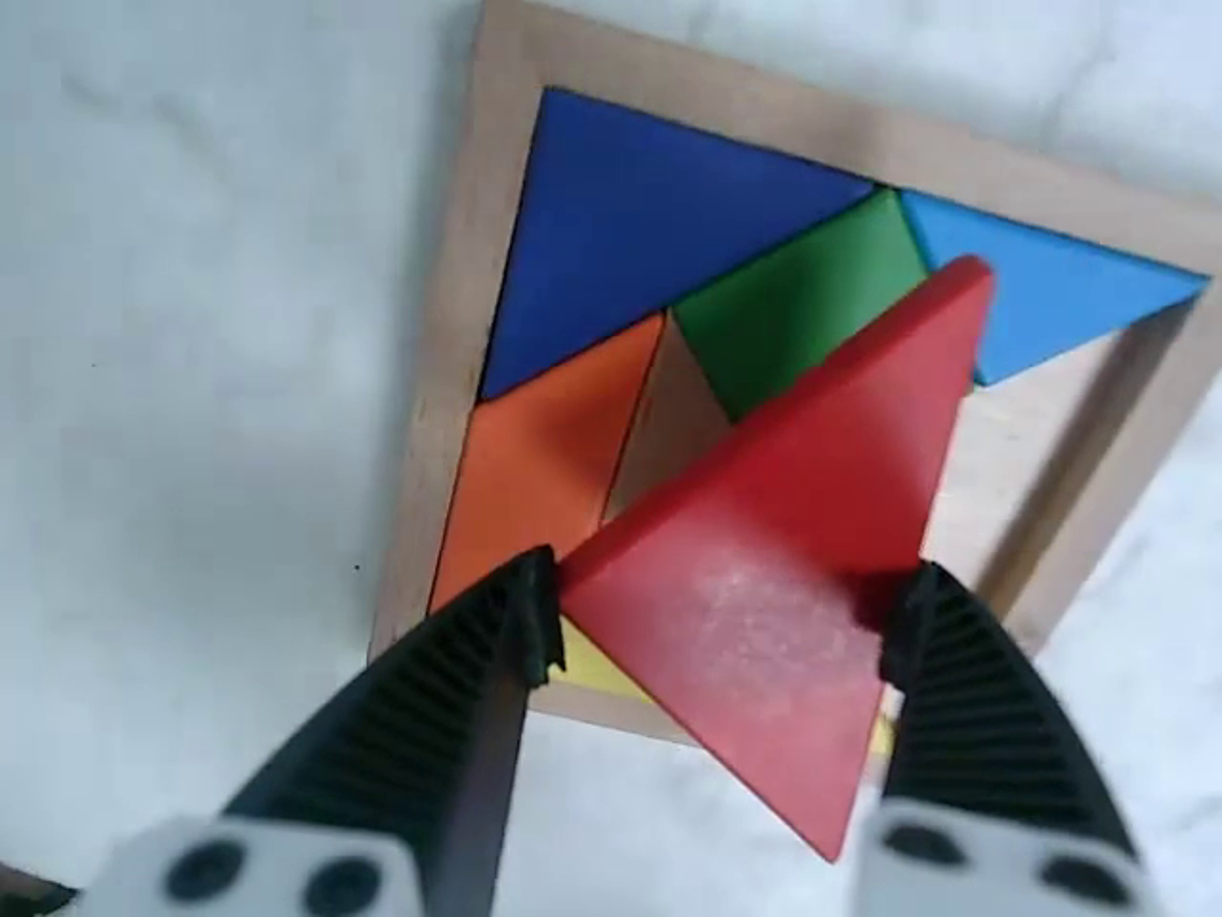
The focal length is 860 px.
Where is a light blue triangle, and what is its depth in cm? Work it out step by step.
Pixel: (1051, 287)
Edge pixels: (1014, 374), (1054, 234)
Apparent span = sqrt((1054 - 1014)^2 + (374 - 234)^2) = 146 px
Real span ≈ 2.4 cm
Depth = focal length * real span / apparent span = 860 * 2.4 / 146 = 14.1 cm
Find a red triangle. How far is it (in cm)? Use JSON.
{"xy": [783, 554], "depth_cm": 13.1}
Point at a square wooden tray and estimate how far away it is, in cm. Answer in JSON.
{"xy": [443, 409], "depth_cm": 16.0}
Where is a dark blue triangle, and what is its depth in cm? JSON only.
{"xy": [640, 218], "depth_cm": 14.4}
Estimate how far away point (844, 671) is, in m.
0.140
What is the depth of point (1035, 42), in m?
0.138
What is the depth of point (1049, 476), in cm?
16.7
